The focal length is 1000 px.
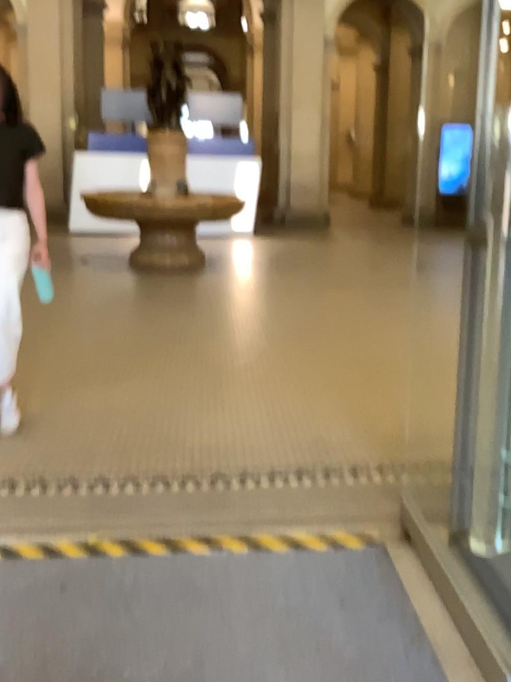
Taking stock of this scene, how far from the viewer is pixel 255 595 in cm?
325

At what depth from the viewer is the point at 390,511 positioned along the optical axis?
399 centimetres

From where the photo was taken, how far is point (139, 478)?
4.37 m

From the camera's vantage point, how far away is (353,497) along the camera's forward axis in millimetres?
4152

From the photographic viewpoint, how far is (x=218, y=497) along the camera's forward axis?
13.7ft

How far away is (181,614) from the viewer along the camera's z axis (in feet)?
10.3

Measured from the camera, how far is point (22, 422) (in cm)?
500

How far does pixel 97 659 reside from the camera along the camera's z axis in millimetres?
2853
